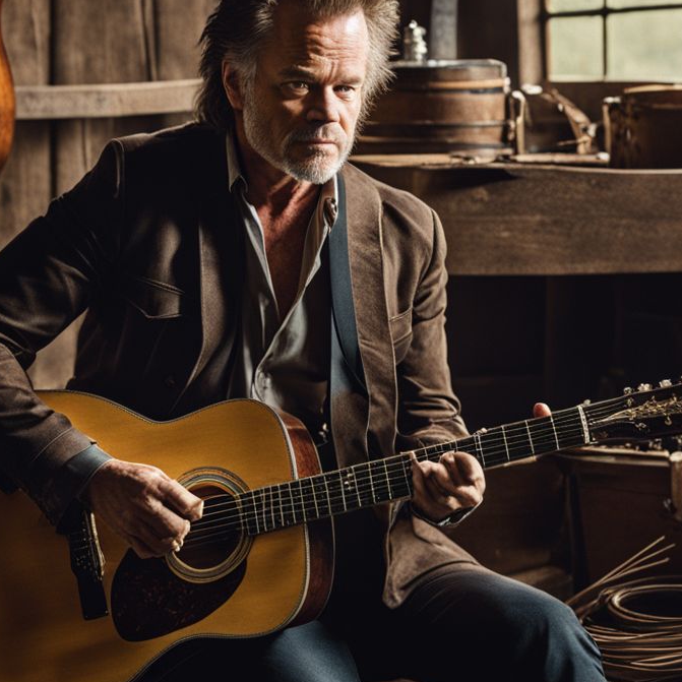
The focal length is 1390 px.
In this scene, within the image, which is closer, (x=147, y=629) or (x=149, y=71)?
(x=147, y=629)

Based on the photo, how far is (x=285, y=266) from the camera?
2723 mm

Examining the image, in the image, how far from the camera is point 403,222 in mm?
2778

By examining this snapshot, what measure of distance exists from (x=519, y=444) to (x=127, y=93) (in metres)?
3.15

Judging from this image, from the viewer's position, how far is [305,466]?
8.10 ft

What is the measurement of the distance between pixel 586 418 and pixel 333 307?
58cm

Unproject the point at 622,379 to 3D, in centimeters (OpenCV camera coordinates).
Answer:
(92, 13, 461)

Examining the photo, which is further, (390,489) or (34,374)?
(34,374)

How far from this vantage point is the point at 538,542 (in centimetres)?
384

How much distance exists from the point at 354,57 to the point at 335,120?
0.13m

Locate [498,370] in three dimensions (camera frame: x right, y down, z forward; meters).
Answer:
(0.54, 0.10, 4.78)

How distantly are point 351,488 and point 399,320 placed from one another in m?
0.44

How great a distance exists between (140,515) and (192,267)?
1.72ft

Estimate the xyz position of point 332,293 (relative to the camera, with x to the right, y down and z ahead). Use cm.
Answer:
(-2, -9, 264)

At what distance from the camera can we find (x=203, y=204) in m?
2.69

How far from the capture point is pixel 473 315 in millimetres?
4713

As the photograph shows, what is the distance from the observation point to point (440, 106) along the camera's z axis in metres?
3.97

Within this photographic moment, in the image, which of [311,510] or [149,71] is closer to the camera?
[311,510]

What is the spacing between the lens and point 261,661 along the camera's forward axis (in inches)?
92.0

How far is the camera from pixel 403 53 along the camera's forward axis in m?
5.26

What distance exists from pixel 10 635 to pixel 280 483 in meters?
0.56
